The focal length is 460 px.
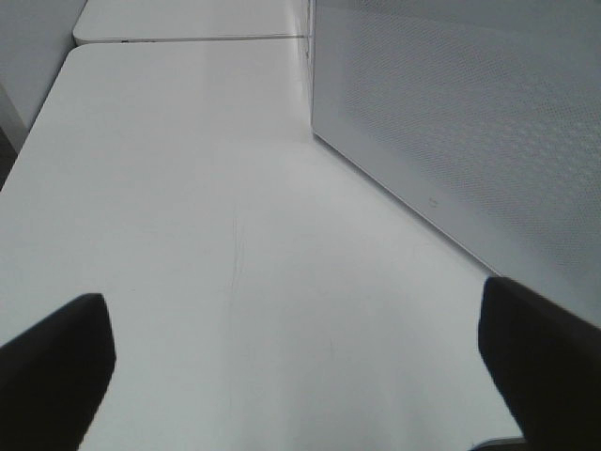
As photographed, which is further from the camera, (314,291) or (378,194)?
(378,194)

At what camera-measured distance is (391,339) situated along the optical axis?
390 mm

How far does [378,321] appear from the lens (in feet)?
1.314

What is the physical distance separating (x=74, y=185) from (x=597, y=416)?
532 mm

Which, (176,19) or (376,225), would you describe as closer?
(376,225)

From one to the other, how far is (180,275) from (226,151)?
0.172 m

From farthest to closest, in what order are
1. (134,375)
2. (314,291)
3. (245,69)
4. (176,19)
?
(176,19) → (245,69) → (314,291) → (134,375)

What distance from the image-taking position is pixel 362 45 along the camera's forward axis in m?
0.415

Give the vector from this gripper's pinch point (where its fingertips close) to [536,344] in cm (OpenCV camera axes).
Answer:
(5.0, -0.3, -2.3)

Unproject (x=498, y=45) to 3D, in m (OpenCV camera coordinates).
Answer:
(0.132, -0.106, 0.310)

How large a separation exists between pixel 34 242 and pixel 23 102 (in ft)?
0.689

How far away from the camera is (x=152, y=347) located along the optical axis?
39.1cm

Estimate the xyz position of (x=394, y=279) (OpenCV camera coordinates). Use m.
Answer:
(0.089, 0.069, 0.428)

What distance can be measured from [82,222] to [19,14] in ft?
0.973

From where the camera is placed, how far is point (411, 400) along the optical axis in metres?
0.357

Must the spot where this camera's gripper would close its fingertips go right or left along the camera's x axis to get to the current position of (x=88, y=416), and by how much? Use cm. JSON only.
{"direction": "left", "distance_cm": 4.9}

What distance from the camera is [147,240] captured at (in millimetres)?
465

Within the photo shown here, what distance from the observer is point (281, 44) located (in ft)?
2.281

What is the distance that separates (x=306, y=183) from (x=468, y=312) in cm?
20.9

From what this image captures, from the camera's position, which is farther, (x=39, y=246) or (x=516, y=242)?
(x=39, y=246)

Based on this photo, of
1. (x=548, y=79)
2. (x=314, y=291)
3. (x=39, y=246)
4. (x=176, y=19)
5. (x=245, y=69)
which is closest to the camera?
(x=548, y=79)

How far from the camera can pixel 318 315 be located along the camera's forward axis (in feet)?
1.332

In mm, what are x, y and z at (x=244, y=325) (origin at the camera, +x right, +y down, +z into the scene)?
(-47, 104, 402)

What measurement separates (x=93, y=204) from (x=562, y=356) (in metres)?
0.490

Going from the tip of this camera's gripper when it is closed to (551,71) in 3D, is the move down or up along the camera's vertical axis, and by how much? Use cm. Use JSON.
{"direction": "up", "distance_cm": 11.4}

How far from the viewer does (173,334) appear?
398 mm

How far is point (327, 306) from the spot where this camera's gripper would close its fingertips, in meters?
0.297
